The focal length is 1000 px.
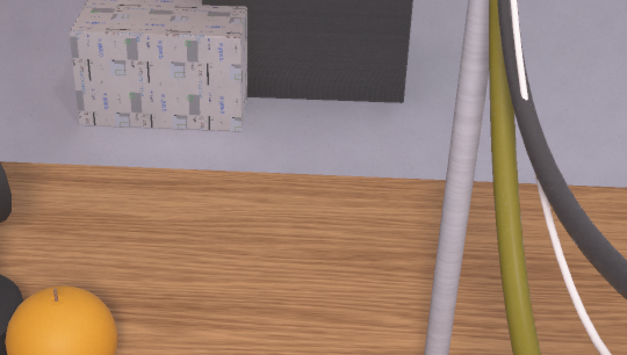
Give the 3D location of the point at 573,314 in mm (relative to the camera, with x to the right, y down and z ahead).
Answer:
(207, 110, 811)

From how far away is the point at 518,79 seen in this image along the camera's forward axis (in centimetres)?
46.7

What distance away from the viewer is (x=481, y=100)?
1.917 feet

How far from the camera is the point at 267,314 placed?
0.80 m

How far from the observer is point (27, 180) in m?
0.95

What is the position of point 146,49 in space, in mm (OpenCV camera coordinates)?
(-447, -345, 2678)

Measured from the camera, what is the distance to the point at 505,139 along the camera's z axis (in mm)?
496

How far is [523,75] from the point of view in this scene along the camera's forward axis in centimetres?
46.4

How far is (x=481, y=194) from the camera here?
95.5cm

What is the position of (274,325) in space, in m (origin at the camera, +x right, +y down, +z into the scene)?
(-0.031, 0.116, 0.787)

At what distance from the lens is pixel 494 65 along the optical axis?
0.51 meters

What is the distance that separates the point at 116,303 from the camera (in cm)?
80.2
